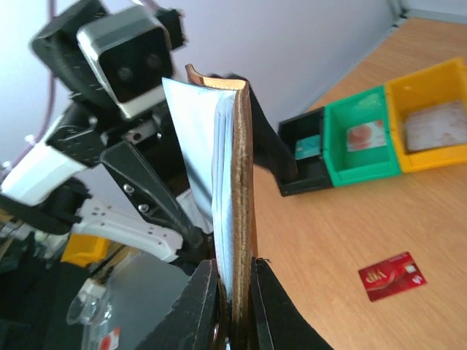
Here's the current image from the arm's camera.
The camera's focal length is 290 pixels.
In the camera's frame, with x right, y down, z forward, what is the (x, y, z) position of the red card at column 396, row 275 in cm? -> (25.5, 15.8, 43.9)
